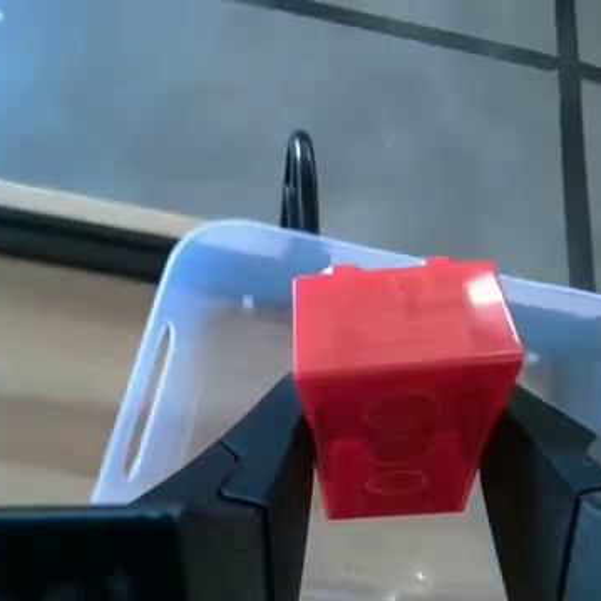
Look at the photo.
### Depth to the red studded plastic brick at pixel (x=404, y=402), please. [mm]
Estimated at 77 mm.

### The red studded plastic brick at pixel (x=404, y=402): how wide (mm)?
Probably around 30 mm.

